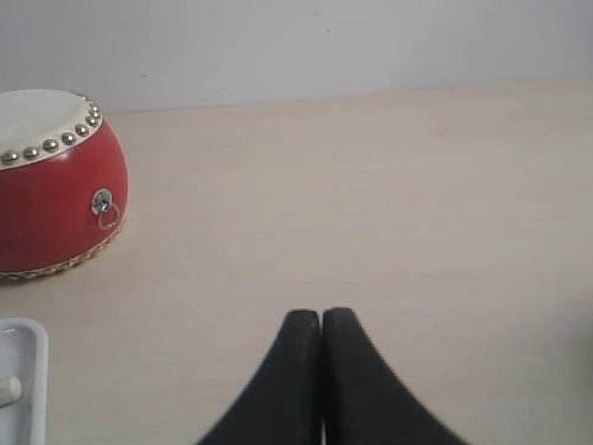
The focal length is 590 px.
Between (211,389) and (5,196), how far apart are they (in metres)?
0.177

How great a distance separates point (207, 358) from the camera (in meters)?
0.359

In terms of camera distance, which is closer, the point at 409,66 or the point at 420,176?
the point at 420,176

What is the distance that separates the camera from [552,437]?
0.310 meters

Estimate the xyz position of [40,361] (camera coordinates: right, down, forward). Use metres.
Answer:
(-0.150, 0.081, 0.358)

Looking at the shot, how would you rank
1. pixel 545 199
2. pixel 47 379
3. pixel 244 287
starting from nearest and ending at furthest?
pixel 47 379, pixel 244 287, pixel 545 199

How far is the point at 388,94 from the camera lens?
66.3 cm

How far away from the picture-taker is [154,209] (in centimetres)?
48.9

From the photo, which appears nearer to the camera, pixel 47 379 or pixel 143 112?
pixel 47 379

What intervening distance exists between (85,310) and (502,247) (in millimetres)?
293

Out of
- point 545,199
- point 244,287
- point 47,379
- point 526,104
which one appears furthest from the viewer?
point 526,104

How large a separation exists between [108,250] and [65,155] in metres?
0.080

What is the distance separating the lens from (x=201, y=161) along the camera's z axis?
553mm

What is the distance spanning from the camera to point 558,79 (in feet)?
2.236

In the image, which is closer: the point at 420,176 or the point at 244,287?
the point at 244,287

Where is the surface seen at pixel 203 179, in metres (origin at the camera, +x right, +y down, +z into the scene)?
(-0.083, -0.039, 0.526)

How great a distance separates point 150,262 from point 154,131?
217 mm

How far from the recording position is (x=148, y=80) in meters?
0.667

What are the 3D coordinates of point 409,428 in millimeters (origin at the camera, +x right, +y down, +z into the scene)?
(14, 26, 76)

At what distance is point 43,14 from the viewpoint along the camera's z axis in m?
0.621

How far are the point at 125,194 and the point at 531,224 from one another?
1.036 ft

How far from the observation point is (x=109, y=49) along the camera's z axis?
645 mm

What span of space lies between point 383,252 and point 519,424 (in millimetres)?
154
